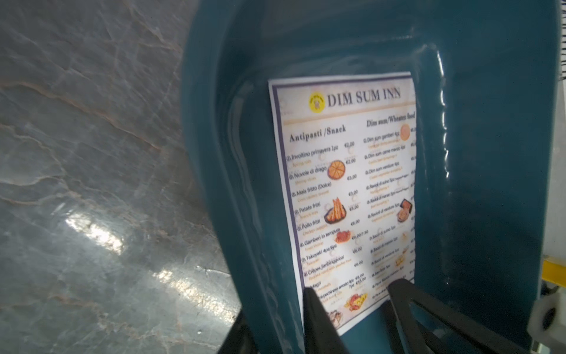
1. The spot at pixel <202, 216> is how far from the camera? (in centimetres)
Approximately 12.2 cm.
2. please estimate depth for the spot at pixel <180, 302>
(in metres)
Approximately 0.123 m.
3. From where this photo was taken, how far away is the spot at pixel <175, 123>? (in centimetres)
Approximately 10.9 cm.
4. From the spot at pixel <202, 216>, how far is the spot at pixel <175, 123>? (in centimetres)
Approximately 5.3 cm.
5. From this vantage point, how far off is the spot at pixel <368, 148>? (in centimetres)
Approximately 14.8 cm.
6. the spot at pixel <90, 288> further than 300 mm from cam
No.
